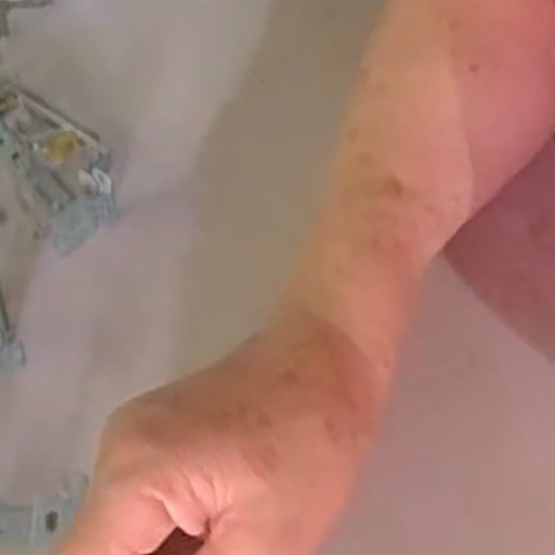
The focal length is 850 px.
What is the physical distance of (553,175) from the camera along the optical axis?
396 millimetres

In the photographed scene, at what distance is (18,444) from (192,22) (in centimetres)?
22.9

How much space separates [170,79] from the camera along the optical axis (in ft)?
1.437

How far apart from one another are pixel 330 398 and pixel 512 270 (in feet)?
0.461

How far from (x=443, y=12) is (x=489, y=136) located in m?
0.059

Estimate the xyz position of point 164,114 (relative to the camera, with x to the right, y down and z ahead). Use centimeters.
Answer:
(-5.7, -8.3, 43.0)

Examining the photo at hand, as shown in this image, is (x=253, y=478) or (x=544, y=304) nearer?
(x=253, y=478)

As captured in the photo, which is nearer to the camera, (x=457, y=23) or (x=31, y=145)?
(x=457, y=23)

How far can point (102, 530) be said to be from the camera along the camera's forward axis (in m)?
0.270

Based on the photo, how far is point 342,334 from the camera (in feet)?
0.992

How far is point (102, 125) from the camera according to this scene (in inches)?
16.69

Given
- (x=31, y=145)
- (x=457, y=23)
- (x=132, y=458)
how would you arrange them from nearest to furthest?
1. (x=132, y=458)
2. (x=457, y=23)
3. (x=31, y=145)

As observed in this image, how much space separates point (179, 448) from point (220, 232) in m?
0.142

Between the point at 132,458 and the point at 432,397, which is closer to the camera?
the point at 132,458

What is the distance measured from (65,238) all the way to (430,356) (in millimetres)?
166

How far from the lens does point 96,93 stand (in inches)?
16.93

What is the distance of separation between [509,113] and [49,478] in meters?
0.242

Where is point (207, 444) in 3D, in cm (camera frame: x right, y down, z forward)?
(-2.1, 5.1, 27.8)

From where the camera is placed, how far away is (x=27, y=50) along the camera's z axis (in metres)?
0.441

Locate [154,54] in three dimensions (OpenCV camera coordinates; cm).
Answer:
(-6.5, -11.8, 44.4)

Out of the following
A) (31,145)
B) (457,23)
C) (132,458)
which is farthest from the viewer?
(31,145)

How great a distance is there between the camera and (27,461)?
0.367 meters

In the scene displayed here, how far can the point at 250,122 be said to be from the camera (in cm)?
41.7
